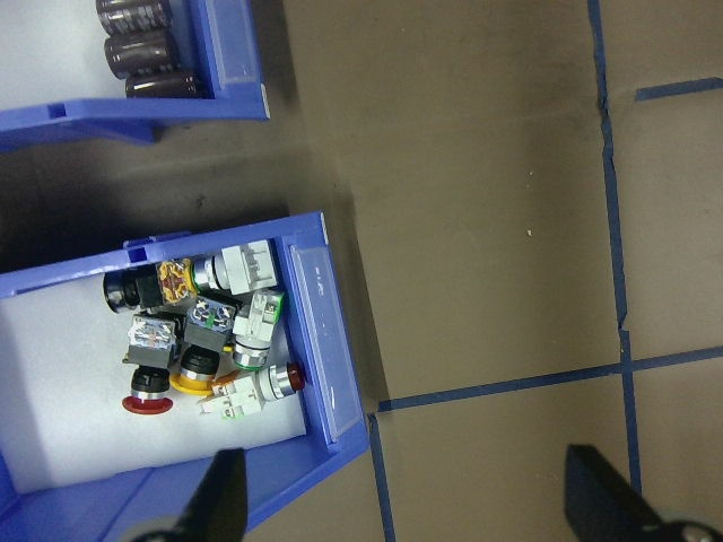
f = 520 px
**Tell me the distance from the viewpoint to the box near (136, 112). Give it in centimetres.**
32 centimetres

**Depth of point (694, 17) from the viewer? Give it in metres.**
0.44 metres

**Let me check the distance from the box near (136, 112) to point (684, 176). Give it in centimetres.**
44 centimetres

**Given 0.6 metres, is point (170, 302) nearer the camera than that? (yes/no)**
yes

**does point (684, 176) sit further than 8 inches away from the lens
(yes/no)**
yes

